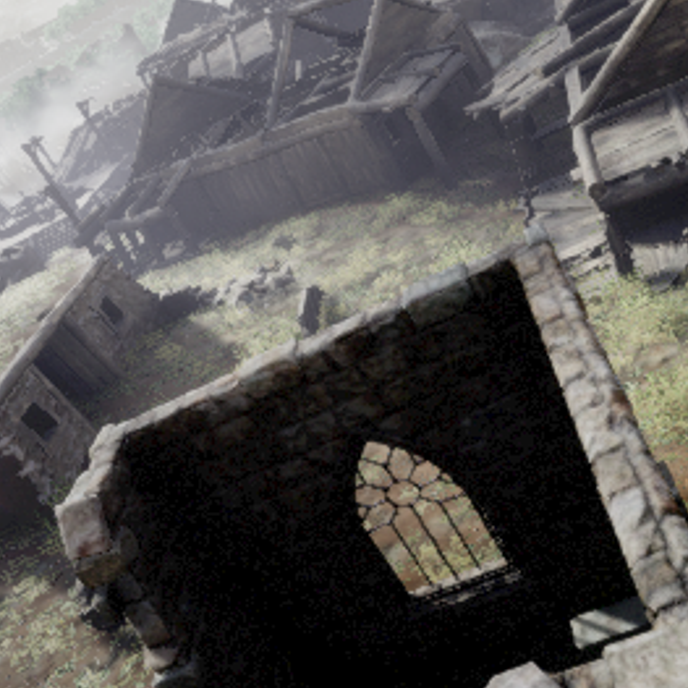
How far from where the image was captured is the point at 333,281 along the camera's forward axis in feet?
83.8

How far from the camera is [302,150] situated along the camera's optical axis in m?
32.1

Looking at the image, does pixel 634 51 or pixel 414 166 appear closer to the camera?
pixel 634 51

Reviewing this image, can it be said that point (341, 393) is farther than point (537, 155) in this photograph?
No

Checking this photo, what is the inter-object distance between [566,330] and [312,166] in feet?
85.3

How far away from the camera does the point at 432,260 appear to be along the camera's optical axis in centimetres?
2511

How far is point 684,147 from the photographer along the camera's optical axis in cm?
1809

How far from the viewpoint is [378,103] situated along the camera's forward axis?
28.9 meters

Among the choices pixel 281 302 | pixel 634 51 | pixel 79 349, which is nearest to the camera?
pixel 634 51

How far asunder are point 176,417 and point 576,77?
698 inches

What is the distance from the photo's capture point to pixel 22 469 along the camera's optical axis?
62.0 ft

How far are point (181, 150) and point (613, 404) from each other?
32.9 meters

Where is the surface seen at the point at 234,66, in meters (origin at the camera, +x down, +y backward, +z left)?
(-16.32, -48.91, 6.39)

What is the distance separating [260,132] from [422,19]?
7.96 m

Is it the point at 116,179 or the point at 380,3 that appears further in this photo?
the point at 116,179

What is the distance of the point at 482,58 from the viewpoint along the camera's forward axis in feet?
119

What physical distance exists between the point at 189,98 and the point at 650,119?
2811cm

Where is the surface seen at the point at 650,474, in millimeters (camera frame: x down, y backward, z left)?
(861, -5522, -2043)

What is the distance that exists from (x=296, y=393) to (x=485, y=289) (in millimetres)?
2552

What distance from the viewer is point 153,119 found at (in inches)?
1589

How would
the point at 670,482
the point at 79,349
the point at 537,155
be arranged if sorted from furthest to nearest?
the point at 537,155 > the point at 79,349 > the point at 670,482

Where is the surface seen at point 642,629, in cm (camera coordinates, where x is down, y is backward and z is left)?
(340, -999, -359)

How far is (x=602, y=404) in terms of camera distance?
20.8 feet
